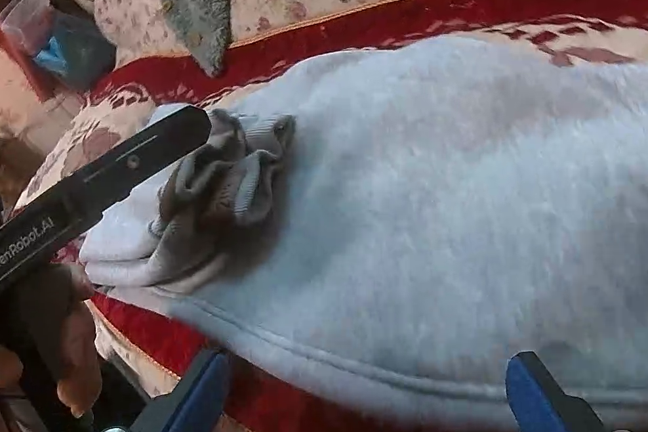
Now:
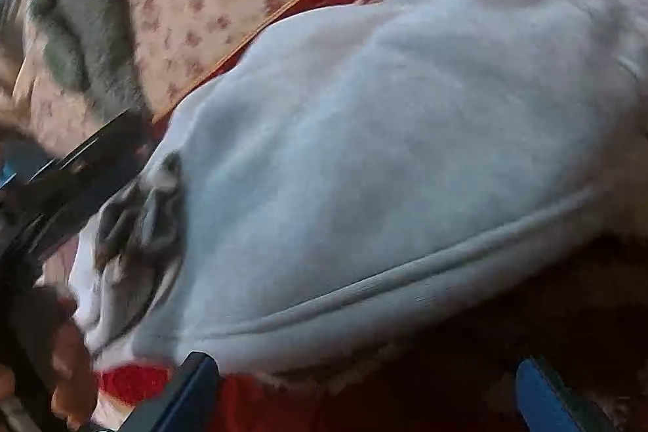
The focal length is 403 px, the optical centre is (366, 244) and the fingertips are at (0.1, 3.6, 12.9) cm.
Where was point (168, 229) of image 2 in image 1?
[262, 204]
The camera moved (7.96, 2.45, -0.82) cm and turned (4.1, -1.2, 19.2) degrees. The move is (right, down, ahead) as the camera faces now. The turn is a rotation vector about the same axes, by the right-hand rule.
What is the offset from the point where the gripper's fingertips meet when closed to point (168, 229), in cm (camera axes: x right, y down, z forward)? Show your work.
Same point in image 1: (262, 204)
Lens distortion: too large to triangulate
Estimated depth: about 26.5 cm
Right of the camera: about -14.3 cm
Down from the camera: about -1.1 cm
Offset = (right, down, depth) - fingertips = (-14.3, -1.1, 26.5) - (0.1, 3.6, 12.9) = (-14.4, -4.7, 13.6) cm
Would closing now pinch that exact spot? no
